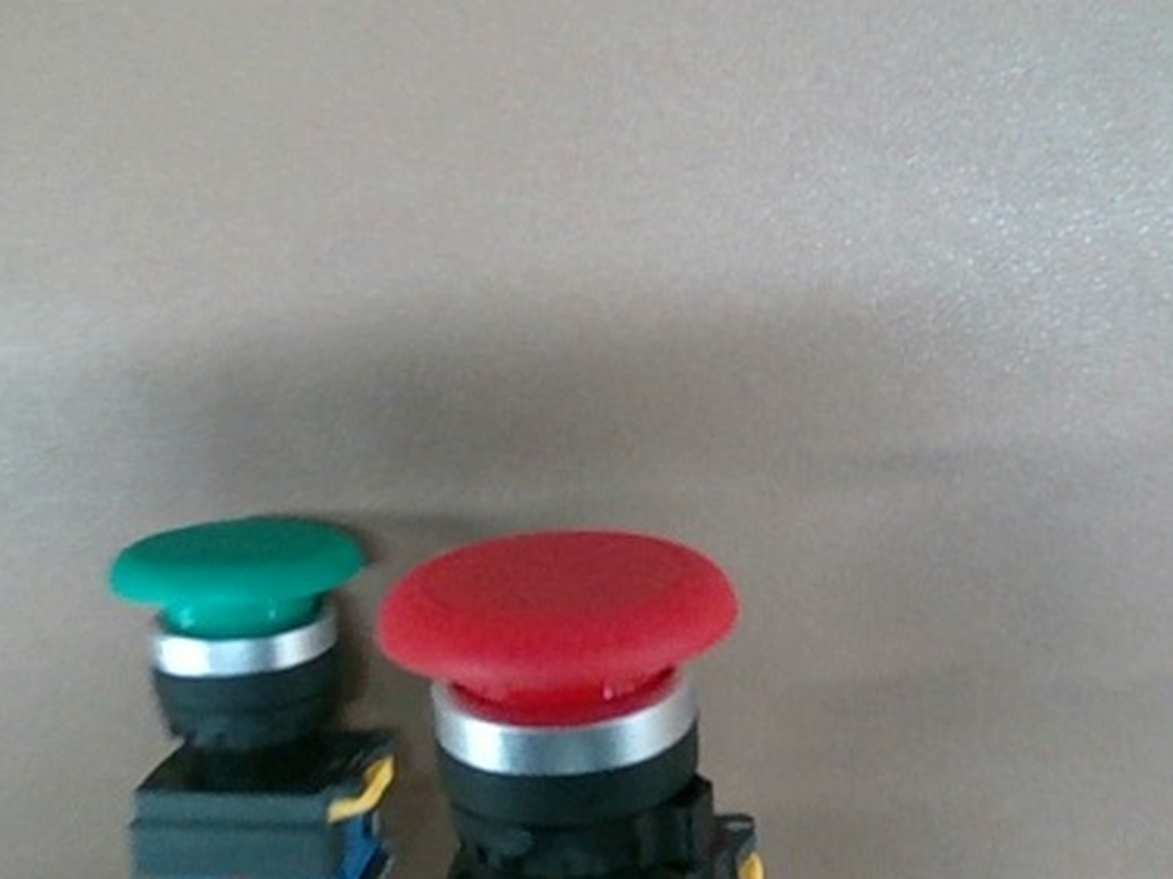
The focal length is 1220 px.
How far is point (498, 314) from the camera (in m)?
0.200
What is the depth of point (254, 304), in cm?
20.4
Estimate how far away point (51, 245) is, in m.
0.206
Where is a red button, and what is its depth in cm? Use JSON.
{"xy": [558, 627], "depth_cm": 12.8}
